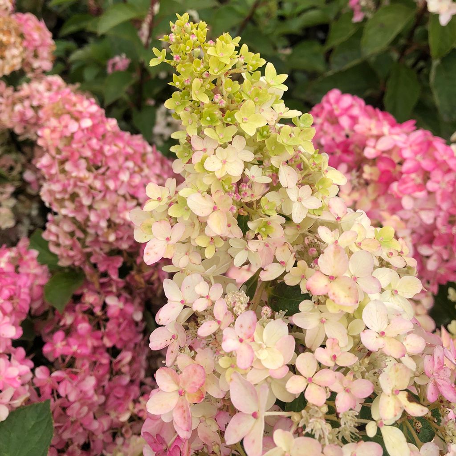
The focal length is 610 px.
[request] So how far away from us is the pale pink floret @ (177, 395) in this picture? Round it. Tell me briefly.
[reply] 28 centimeters or so.
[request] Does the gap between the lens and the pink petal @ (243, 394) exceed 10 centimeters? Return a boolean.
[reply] True
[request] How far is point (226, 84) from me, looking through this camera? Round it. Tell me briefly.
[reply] Maybe 29 centimeters.
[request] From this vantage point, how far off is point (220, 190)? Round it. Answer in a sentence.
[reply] It's 29 centimeters away.
